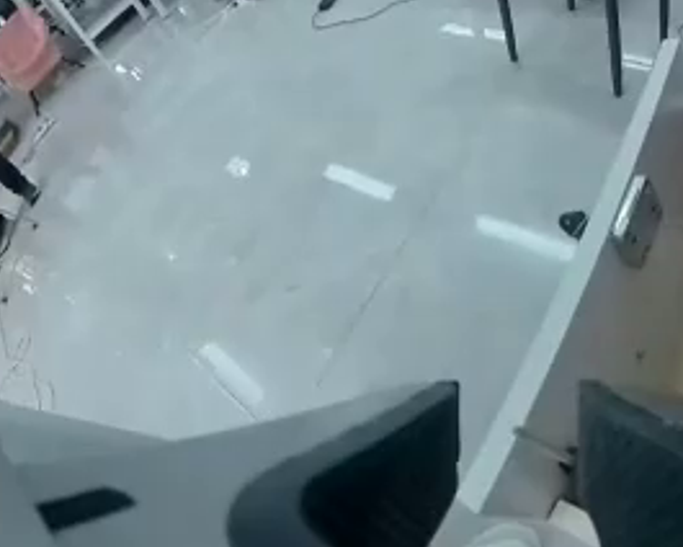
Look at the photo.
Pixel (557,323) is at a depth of 14.2 cm.
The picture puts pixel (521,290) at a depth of 66.3 cm.
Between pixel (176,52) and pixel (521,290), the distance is 240.9 cm.
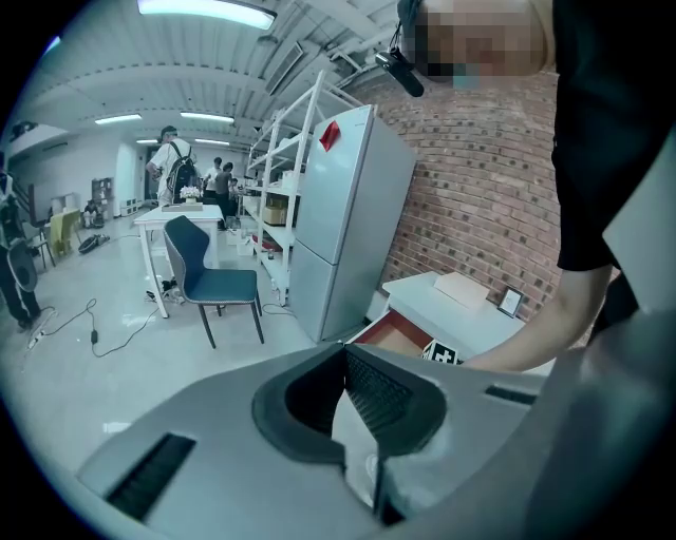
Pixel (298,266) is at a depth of 116.3 cm.
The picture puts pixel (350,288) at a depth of 107.0 cm.
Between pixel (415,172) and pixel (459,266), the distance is 73.6 cm.
